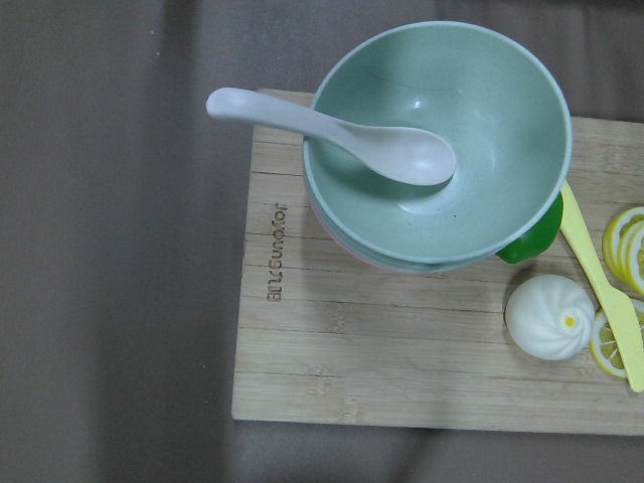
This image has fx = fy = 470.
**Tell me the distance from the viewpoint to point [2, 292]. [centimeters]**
Point [2, 292] sits about 33 centimeters away.

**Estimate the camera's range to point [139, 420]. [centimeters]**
Estimated at 33 centimeters.

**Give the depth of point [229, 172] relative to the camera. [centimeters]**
I'd estimate 35 centimeters.

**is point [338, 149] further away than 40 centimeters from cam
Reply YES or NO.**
NO.

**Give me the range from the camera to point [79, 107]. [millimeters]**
Looks like 348 millimeters.

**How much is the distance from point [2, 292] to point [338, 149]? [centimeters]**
That's roughly 26 centimeters.

